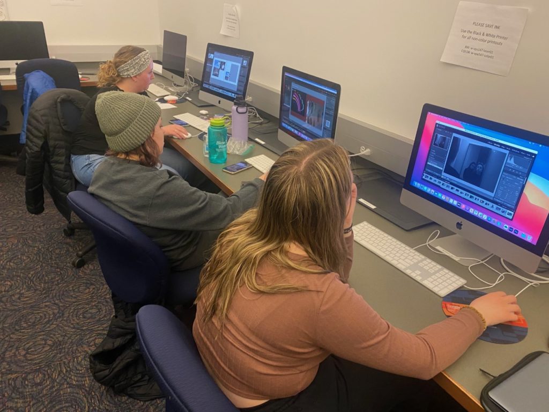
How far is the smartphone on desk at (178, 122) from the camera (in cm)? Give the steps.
Opposite edges: (170, 120), (188, 124)
True span ≈ 11.5 cm
Span in the image = √((188 − 170)² + (124 − 120)²) = 18 px
Focal length ≈ 400 px
Distance from the camera = focal length × true span / span in the image = 400 × 11.5 / 18 = 255.6 cm
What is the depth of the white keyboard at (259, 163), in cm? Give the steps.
Opposite edges: (246, 158), (266, 172)
True span ≈ 11.8 cm
Span in the image = √((266 − 246)² + (172 − 158)²) = 24 px
Distance from the camera = focal length × true span / span in the image = 400 × 11.8 / 24 = 196.7 cm
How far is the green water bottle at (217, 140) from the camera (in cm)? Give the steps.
Opposite edges: (217, 117), (217, 164)
True span ≈ 22.0 cm
Span in the image = 164 − 117 = 47 px
Distance from the camera = focal length × true span / span in the image = 400 × 22.0 / 47 = 187.2 cm
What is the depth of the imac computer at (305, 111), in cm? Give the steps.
Opposite edges: (290, 67), (290, 146)
True span ≈ 36.6 cm
Span in the image = 146 − 67 = 79 px
Distance from the camera = focal length × true span / span in the image = 400 × 36.6 / 79 = 185.3 cm
